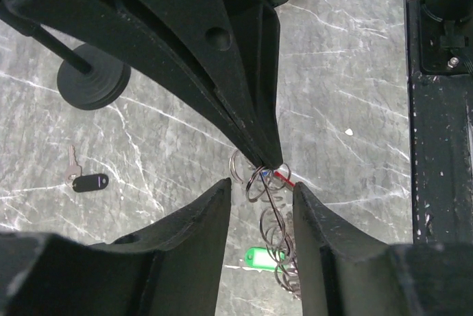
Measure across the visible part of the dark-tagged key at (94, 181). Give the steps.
True span ≈ 5.1 cm
Endpoints: (72, 185), (108, 180)
Span in the image = √((108 - 72)² + (185 - 180)²) = 36 px
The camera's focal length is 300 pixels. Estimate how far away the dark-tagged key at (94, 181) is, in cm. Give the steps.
Distance = focal length × true span / span in the image = 300 × 5.1 / 36 = 42.5 cm
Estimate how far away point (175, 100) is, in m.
0.41
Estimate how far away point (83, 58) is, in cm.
43.4
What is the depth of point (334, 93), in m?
0.39
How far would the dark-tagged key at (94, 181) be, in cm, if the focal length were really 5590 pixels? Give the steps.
Distance = focal length × true span / span in the image = 5590 × 5.1 / 36 = 791.9 cm
